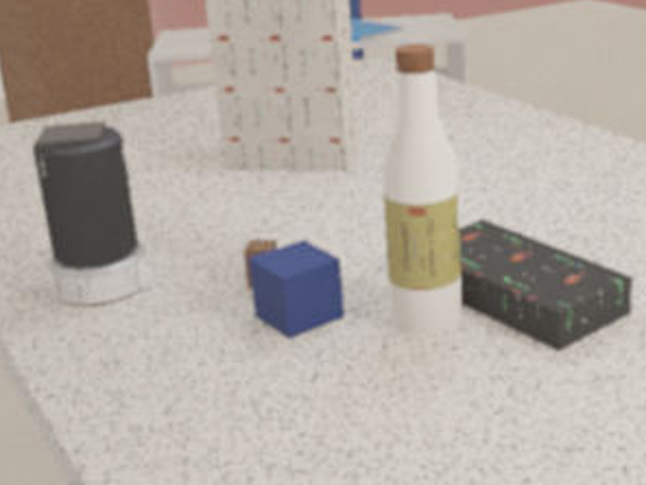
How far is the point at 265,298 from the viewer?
2.768 ft

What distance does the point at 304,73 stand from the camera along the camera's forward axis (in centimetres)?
115.2

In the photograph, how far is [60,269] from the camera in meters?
0.910

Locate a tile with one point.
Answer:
[70, 134]

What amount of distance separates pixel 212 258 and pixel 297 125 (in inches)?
10.11

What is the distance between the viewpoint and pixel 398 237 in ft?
2.588

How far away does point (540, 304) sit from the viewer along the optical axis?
77.1 centimetres

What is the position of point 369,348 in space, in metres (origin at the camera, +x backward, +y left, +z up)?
(-0.803, -0.038, -0.084)

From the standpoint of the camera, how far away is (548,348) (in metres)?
0.777

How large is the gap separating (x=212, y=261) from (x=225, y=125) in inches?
10.62

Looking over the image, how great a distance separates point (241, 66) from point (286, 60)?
5.6cm

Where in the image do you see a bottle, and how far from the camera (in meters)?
(420, 204), 0.769 meters

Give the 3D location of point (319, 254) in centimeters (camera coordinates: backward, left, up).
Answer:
(-84.4, 0.2, -1.0)

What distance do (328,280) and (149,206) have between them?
36.5cm

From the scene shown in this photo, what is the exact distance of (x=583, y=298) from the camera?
30.45 inches

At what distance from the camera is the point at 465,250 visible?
34.44 inches

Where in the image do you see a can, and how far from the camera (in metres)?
[88, 202], 0.879 metres
